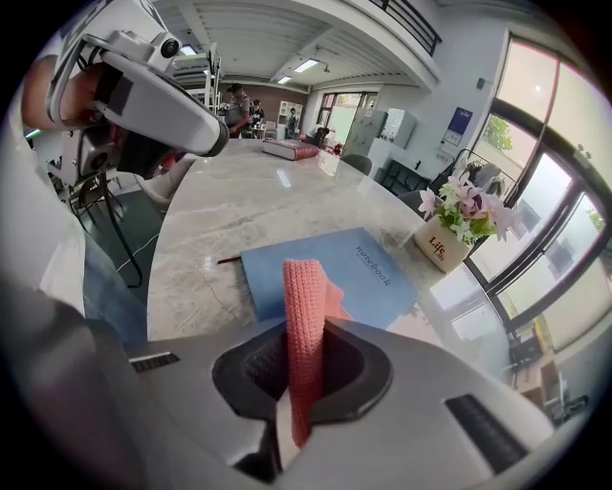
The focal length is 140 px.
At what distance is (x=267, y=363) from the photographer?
0.06m

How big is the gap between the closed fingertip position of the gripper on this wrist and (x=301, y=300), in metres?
0.03

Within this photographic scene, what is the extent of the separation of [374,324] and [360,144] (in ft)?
12.20

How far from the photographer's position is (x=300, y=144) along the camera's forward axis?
22.44 inches

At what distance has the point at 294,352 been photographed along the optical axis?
68mm

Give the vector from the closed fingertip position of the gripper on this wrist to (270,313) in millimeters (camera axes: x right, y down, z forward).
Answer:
(-29, 12, 18)

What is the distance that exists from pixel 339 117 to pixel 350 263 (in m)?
5.35

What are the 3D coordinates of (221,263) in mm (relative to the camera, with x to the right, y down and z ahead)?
(-102, 24, 154)

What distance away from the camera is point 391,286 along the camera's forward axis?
178 mm

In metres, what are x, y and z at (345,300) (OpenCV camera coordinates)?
(0.042, 0.063, 0.152)

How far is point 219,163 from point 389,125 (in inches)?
128.78

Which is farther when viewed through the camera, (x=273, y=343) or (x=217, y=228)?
(x=217, y=228)

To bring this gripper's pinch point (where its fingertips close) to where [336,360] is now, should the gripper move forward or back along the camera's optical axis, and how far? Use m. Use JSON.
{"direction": "back", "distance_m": 0.039}

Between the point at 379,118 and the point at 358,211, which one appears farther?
the point at 379,118

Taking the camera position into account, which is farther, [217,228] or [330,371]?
[217,228]

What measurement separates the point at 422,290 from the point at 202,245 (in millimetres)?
335

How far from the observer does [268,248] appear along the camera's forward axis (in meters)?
0.18

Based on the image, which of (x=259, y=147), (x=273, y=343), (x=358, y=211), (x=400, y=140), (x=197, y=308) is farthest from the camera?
(x=400, y=140)

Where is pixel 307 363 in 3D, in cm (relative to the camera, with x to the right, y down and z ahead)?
(-0.1, 6.6, 6.6)

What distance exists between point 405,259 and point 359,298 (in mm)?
153

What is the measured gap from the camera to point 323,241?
209 mm

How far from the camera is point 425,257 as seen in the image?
26.3cm

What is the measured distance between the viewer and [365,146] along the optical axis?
2.68 meters

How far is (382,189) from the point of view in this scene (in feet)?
1.72

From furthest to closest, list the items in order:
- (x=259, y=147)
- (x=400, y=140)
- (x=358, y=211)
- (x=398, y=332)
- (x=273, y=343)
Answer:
(x=400, y=140) > (x=259, y=147) > (x=358, y=211) > (x=398, y=332) > (x=273, y=343)

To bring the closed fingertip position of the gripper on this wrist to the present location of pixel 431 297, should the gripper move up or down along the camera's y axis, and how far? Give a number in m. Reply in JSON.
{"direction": "down", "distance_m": 0.037}

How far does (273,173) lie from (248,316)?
365 millimetres
